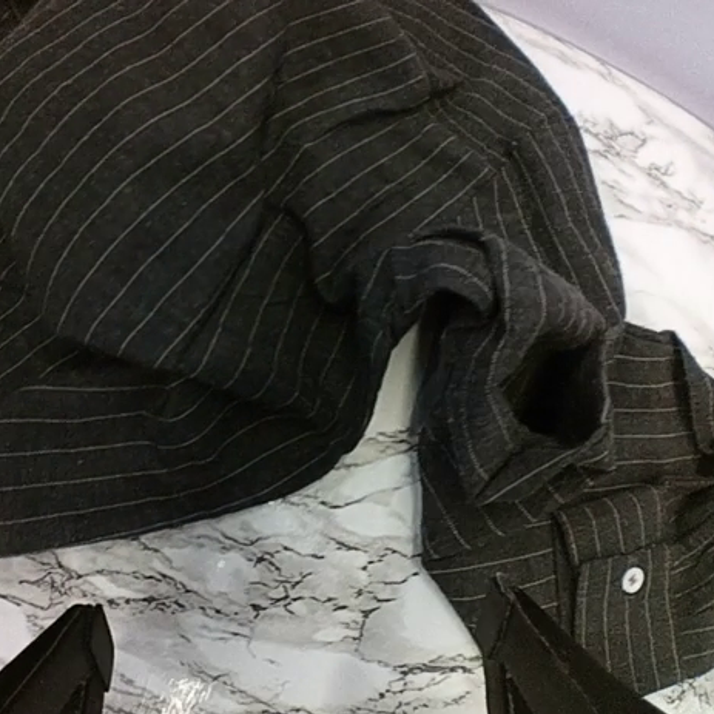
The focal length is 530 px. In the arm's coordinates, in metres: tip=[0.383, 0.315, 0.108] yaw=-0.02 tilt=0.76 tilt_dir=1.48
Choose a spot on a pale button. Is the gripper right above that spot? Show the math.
Pale button: pixel (634, 577)
Where the gripper would land: (266, 583)
Offset right in the picture ≈ 0.155 m
Offset up in the picture ≈ -0.013 m
Picture right, in the arm's axes = (cos(yaw), sin(yaw)) = (cos(-0.02), sin(-0.02)) = (1.000, -0.020)
Picture up, in the arm's axes = (-sin(yaw), cos(yaw)) = (0.020, 1.000)
Move = offset right · picture right + offset up · picture up = 0.155 · (1.000, -0.020) + (-0.013) · (0.020, 1.000) = (0.155, -0.016) m
Target = tip + move = (0.383, 0.315) + (0.155, -0.016) = (0.538, 0.299) m
Length of the move = √(0.155² + (-0.016)²) = 0.156 m
Lined up (within 0.02 m)? 0.156 ≥ 0.02, so no
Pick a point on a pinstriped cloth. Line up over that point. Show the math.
Pinstriped cloth: pixel (124, 245)
Where the gripper would land: (266, 583)
Offset right in the picture ≈ -0.047 m
Offset up in the picture ≈ 0.106 m
Picture right, in the arm's axes = (cos(yaw), sin(yaw)) = (cos(-0.02), sin(-0.02)) = (1.000, -0.020)
Picture up, in the arm's axes = (-sin(yaw), cos(yaw)) = (0.020, 1.000)
Move = offset right · picture right + offset up · picture up = -0.047 · (1.000, -0.020) + 0.106 · (0.020, 1.000) = (-0.045, 0.107) m
Target = tip + move = (0.383, 0.315) + (-0.045, 0.107) = (0.338, 0.422) m
Length of the move = √((-0.045)² + 0.107²) = 0.116 m
Lined up before moving (within 0.02 m)? 0.116 ≥ 0.02, so no
